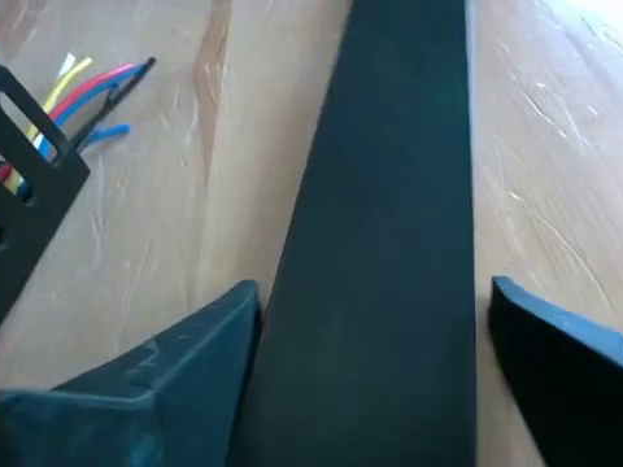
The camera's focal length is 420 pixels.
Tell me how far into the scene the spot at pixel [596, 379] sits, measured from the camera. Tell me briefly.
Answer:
The depth of the spot at pixel [596, 379] is 6.5 centimetres.
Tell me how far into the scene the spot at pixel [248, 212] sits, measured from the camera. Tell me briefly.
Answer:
The depth of the spot at pixel [248, 212] is 10.0 centimetres.
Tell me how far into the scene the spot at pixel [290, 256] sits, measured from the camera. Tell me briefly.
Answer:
The depth of the spot at pixel [290, 256] is 9.8 centimetres.
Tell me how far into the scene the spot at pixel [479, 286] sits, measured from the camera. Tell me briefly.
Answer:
The depth of the spot at pixel [479, 286] is 9.5 centimetres.
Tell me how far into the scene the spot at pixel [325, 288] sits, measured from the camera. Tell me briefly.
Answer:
The depth of the spot at pixel [325, 288] is 9.3 centimetres.
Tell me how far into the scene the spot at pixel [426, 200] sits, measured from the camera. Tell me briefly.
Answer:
The depth of the spot at pixel [426, 200] is 10.3 centimetres.
